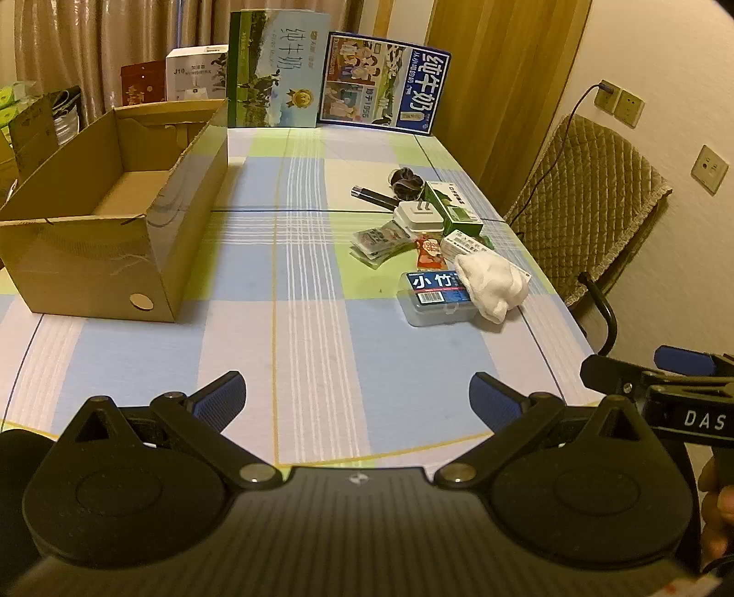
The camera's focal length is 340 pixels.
Operator: Compute the norm of the vector from the spot at column 200, row 65 to the spot at column 322, row 417. In m, please. Answer in JSON.
Robot: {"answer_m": 0.685}
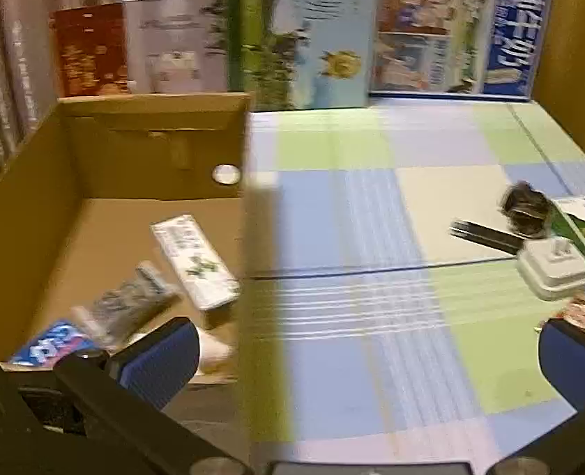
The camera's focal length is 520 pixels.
Operator: Compute the norm of the vector from the spot at column 392, row 392 to the spot at column 247, row 448. In m, please. Answer in JSON.
Robot: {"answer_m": 0.144}
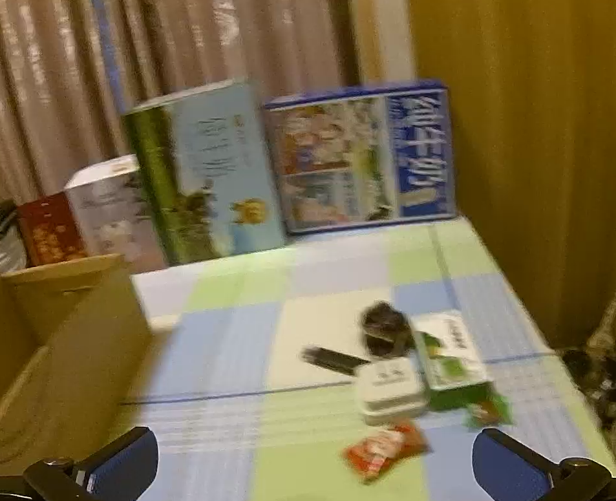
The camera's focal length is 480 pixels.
Operator: Compute the norm of the vector from the spot at column 534, row 4 to the spot at column 376, row 189. In m, please. Answer in JSON.
Robot: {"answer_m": 0.457}
